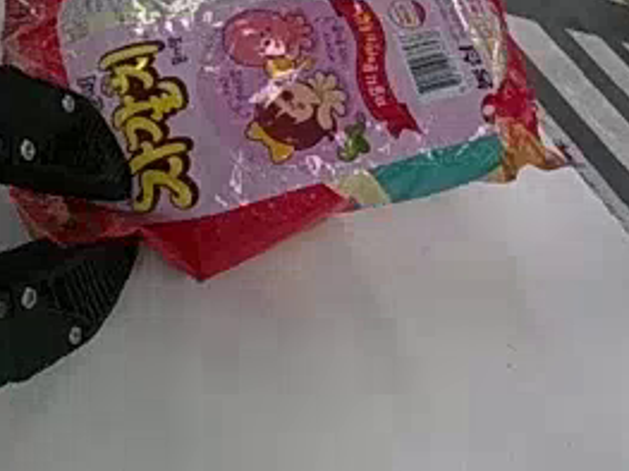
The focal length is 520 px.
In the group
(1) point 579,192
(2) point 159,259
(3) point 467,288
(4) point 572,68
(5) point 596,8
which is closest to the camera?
(2) point 159,259

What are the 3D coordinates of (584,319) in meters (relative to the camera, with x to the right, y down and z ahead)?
(0.162, 0.050, 0.320)

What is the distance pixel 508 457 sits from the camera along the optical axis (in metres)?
0.23

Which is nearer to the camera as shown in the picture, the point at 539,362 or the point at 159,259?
the point at 159,259

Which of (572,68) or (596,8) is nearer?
(572,68)

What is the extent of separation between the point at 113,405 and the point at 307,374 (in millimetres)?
74

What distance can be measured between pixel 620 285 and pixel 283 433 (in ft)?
0.94

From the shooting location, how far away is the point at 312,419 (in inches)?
7.77

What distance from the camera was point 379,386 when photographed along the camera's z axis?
0.724 feet

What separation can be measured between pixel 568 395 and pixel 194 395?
0.20 meters

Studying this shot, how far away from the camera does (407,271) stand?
27.1 centimetres

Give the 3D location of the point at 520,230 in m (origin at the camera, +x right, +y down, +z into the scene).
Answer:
(0.135, -0.003, 0.346)

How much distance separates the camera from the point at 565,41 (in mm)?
3494

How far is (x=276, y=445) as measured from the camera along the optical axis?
0.607ft

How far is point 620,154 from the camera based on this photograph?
2.72 m

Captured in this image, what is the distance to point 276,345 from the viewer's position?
0.685 ft
